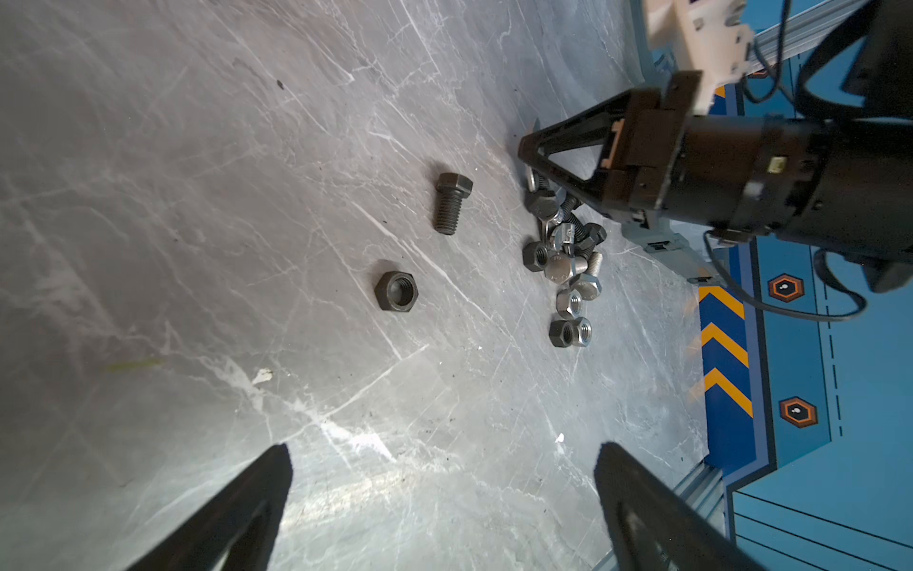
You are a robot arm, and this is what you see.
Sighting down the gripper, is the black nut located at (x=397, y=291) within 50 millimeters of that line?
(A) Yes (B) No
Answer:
(A) Yes
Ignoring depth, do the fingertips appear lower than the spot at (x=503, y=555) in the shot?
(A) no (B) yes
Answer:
(A) no
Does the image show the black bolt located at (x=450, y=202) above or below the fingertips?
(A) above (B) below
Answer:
(A) above
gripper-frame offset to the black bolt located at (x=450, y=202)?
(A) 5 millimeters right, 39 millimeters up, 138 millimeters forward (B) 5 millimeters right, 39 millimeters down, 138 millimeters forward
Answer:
(A) 5 millimeters right, 39 millimeters up, 138 millimeters forward
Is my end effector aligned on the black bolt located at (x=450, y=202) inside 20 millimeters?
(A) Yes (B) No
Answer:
(B) No
